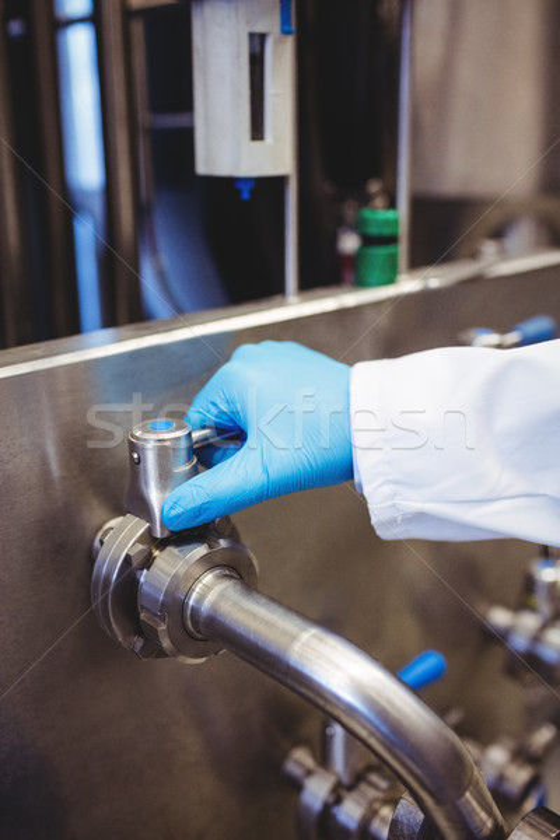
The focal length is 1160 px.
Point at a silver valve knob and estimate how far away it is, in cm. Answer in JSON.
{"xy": [157, 468], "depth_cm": 70.3}
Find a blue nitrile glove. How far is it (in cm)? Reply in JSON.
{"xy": [270, 431], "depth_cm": 77.7}
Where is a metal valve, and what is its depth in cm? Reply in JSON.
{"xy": [161, 553], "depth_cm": 71.8}
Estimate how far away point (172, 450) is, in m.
0.701
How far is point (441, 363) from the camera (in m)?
0.786
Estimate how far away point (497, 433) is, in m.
0.767
